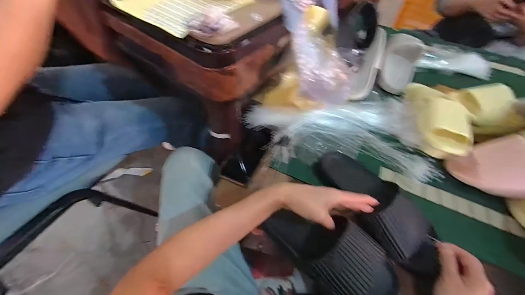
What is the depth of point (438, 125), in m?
0.511
